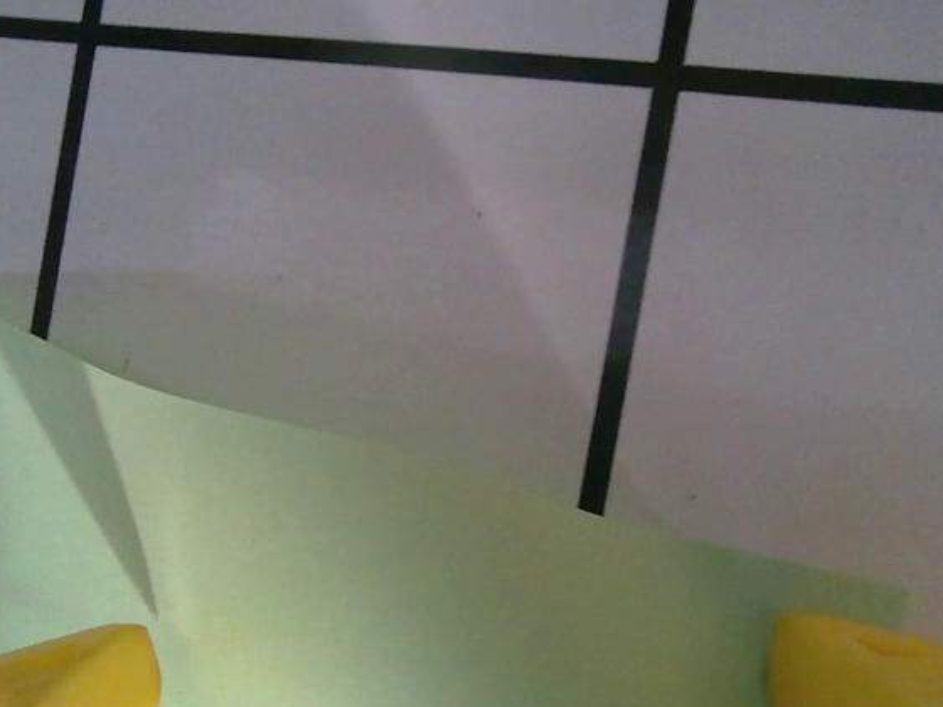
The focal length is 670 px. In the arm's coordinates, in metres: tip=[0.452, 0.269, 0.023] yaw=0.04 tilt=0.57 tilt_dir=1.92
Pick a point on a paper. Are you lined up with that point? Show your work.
Paper: pixel (388, 630)
Going straight down, the gripper lands at: (467, 639)
Error right in the image ≈ -0.013 m
Error up in the image ≈ 0.002 m
Image right, in the arm's axes = (cos(yaw), sin(yaw)) = (cos(0.04), sin(0.04)) = (0.999, 0.040)
Image up, in the arm's axes = (-sin(yaw), cos(yaw)) = (-0.040, 0.999)
Move = error right × image right + error up × image up = -0.013 × (0.999, 0.040) + 0.002 × (-0.040, 0.999) = (-0.013, 0.001) m
Target = tip + move = (0.452, 0.269) + (-0.013, 0.001) = (0.439, 0.270) m
Length of the move = √((-0.013)² + 0.001²) = 0.013 m
Lined up (within 0.02 m)? 0.013 < 0.02, so yes
